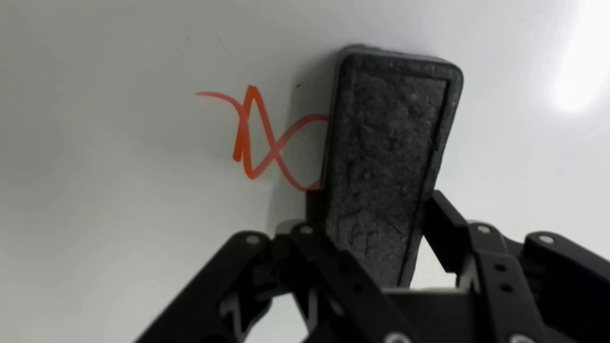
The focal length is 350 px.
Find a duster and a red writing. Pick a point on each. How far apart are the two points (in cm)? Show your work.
Duster: at (389, 143), depth ~ 15.2 cm
Red writing: at (275, 150), depth ~ 20.3 cm
Offset in the image plane ~ 5.4 cm
Depth offset = 20.3 - 15.2 = 5.1 cm
Straight-line distance = sqrt(offset in the image plane**2 + depth offset**2) = sqrt(5.4**2 + 5.1**2) = 7.4 cm
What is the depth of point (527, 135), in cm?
19.8
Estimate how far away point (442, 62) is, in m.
0.144
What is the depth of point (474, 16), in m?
0.171
